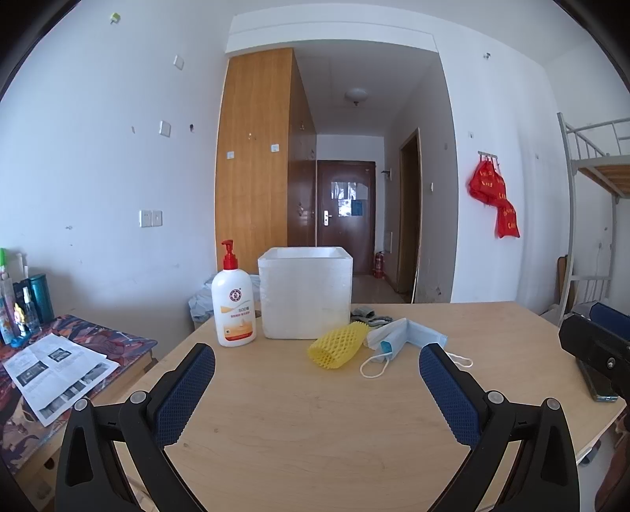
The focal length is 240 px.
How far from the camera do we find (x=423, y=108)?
181.9cm

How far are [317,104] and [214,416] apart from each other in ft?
11.006

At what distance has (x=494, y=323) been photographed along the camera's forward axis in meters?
0.480

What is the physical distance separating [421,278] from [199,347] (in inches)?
96.60

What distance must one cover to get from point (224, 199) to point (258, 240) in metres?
0.430

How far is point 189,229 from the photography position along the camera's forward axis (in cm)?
139.5

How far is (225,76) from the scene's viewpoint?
1.446m

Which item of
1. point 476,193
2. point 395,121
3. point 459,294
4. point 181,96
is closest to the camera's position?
point 181,96

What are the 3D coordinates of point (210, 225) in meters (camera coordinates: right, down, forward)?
(-0.790, -0.366, 1.655)

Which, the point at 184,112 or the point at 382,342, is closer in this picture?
the point at 382,342

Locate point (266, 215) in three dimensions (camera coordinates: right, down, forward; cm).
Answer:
(-36.5, -42.8, 170.9)

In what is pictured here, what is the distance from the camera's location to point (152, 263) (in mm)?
1052

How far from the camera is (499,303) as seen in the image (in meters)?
0.616

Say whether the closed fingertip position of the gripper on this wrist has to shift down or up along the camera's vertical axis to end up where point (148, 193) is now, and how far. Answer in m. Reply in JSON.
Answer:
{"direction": "up", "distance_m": 0.443}

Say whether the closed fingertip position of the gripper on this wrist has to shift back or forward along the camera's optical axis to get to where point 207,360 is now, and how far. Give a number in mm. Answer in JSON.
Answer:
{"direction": "back", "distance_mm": 34}

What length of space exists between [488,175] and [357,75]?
1641mm

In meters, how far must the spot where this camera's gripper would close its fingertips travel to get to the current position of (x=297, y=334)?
0.336

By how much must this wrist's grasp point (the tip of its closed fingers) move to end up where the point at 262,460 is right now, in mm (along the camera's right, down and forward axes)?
(-55, 152, 56)

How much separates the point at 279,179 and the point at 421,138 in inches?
61.46

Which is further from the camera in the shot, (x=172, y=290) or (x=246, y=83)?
(x=246, y=83)

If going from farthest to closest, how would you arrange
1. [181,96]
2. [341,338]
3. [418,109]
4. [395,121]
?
[395,121] > [418,109] > [181,96] > [341,338]

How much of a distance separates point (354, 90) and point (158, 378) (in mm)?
2997

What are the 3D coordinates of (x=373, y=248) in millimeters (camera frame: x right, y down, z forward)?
(998, -451, 4123)

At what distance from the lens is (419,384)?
1.005ft

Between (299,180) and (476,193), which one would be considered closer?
(476,193)

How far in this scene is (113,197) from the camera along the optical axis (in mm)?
736

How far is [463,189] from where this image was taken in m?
1.443
